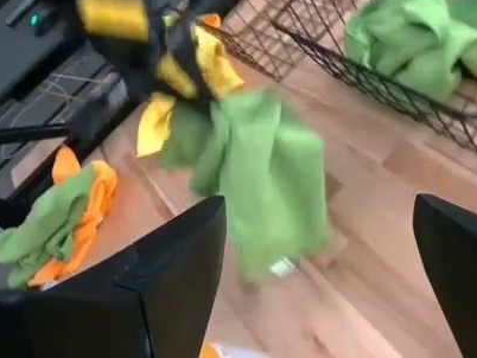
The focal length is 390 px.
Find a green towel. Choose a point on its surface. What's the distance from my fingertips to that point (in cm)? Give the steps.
Where the fingertips would meet: at (325, 212), depth ≈ 10.9 cm
Green towel: at (37, 241), depth ≈ 55.8 cm
Ahead = object depth - fingertip depth = 55.8 - 10.9 = 44.9 cm
Right of the fingertips ≈ -37.7 cm
Down from the fingertips ≈ 12.0 cm
Straight-line distance = √(ahead² + right² + down²) = √(44.9² + (-37.7)² + 12.0²) = 59.8 cm
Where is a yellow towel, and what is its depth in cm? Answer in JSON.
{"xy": [224, 81], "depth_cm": 61.6}
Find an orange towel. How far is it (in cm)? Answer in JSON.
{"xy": [58, 268], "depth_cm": 57.0}
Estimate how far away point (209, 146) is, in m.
0.338
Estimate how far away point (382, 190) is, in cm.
42.0
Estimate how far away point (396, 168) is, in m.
0.426
